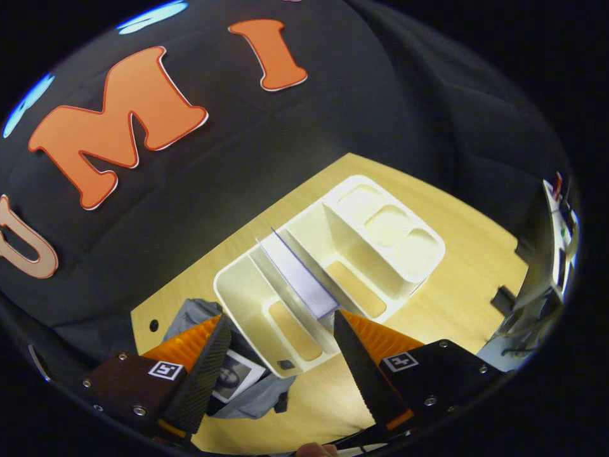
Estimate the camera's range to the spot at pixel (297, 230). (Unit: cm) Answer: 35.4 cm
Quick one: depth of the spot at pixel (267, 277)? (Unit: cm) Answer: 35.8 cm
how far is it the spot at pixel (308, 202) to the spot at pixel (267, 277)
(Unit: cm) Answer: 33.7 cm
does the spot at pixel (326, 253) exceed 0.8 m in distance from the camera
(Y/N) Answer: N
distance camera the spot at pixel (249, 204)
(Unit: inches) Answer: 23.0 in
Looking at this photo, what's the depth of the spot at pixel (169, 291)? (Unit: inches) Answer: 20.7 in
